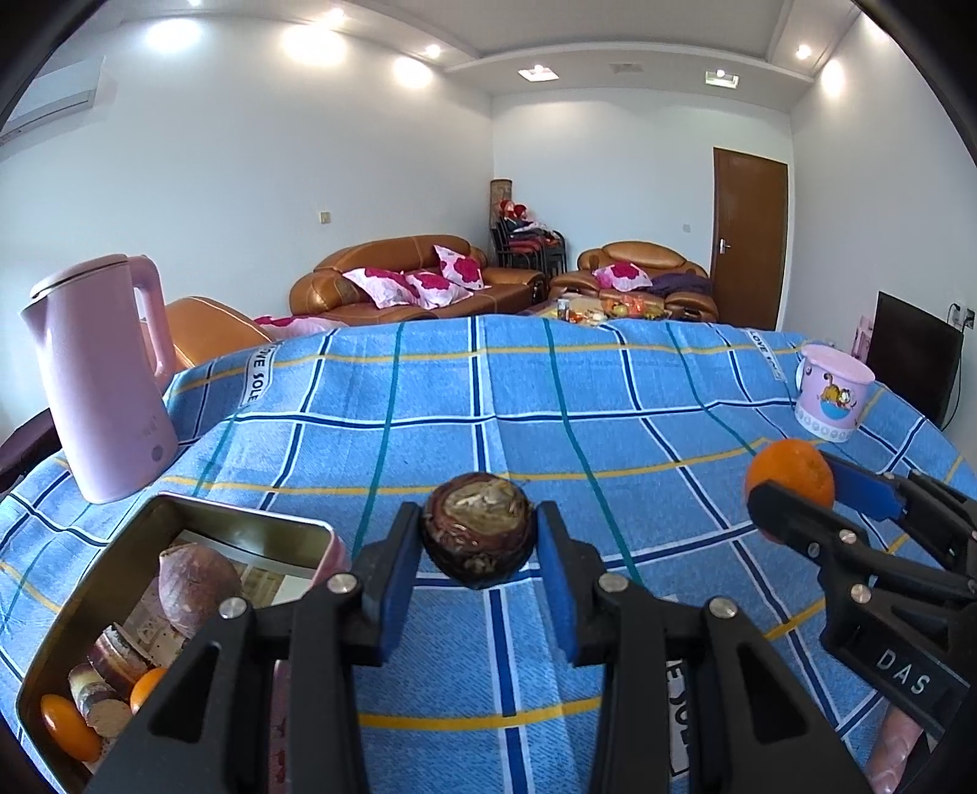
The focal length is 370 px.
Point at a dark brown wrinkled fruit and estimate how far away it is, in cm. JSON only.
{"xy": [480, 524], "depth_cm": 10.5}
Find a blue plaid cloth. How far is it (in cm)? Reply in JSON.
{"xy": [639, 426], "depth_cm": 31.2}
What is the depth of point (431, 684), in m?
0.131
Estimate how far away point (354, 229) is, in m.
2.498
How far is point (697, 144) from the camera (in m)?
2.649
